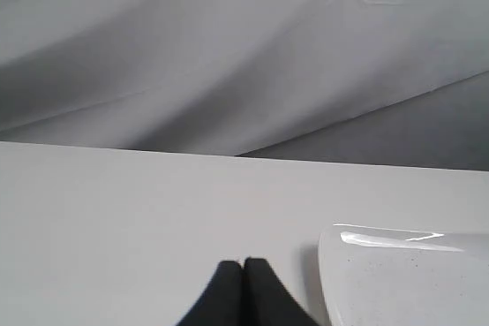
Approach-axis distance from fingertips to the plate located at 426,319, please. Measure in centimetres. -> approx. 22.4 centimetres
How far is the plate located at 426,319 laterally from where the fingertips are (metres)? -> right by 0.164 metres
